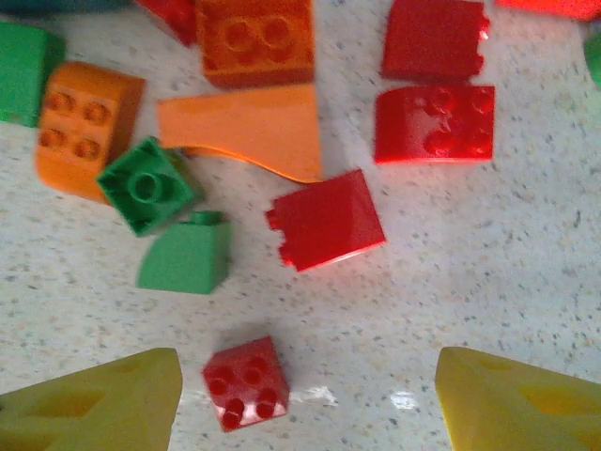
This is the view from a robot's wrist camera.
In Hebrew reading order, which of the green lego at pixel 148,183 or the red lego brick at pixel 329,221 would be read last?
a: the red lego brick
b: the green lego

b

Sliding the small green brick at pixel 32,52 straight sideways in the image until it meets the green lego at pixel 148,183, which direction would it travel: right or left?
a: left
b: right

b

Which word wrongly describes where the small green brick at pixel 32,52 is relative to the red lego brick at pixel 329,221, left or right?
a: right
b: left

a

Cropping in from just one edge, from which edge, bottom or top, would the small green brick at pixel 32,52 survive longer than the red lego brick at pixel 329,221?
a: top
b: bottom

b

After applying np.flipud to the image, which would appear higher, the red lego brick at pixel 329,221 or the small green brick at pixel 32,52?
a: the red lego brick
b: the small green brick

a

